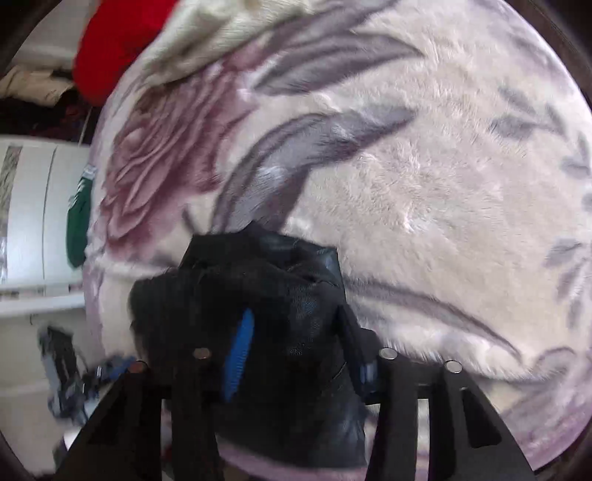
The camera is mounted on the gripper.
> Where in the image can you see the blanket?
column 425, row 184
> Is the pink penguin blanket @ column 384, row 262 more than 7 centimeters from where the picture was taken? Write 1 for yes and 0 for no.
No pink penguin blanket visible
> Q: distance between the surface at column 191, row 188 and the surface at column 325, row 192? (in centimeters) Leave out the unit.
18.2
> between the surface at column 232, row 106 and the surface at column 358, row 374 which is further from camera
surface at column 232, row 106
